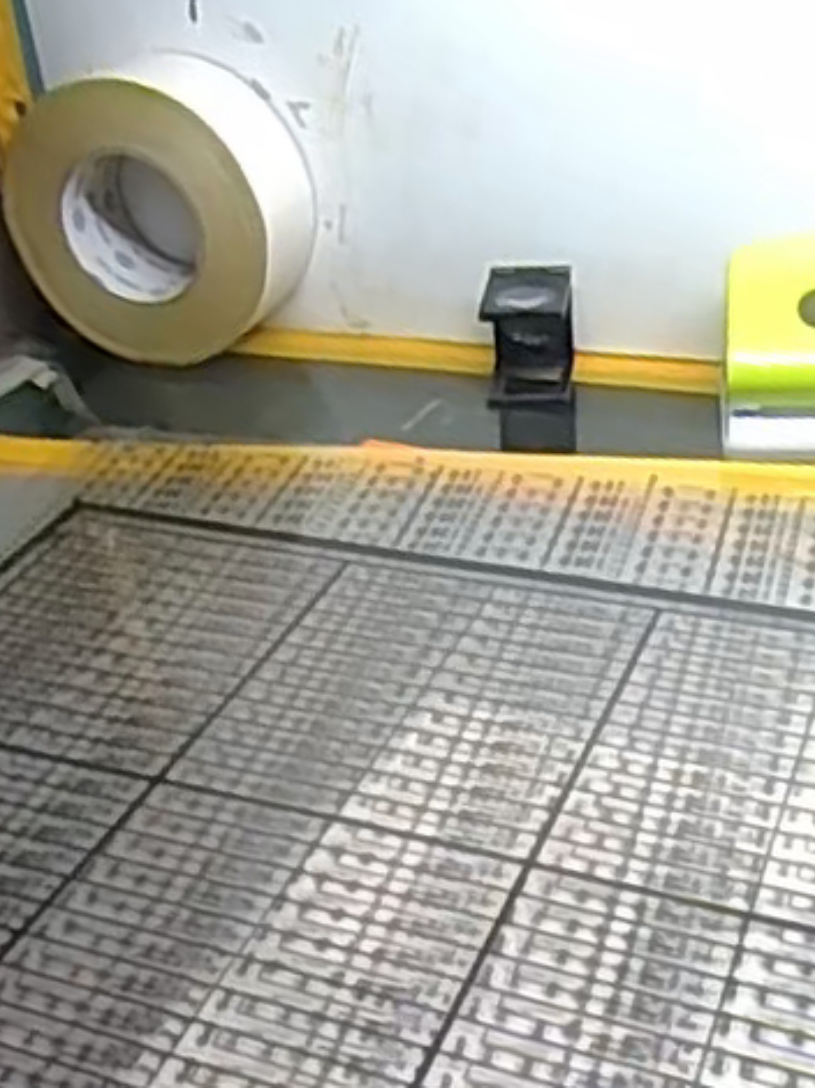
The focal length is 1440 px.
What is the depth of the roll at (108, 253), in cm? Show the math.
Opposite edges: (2, 208), (315, 208)
Actual size ≈ 15.7 cm
Size in the image = 315 - 2 = 313 px
Depth = focal length * actual size / size in the image = 1440 * 15.7 / 313 = 72.2 cm
